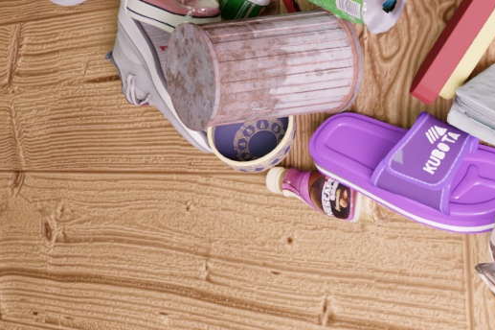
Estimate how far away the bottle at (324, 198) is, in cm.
106.4
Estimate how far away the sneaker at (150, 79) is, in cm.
122.3
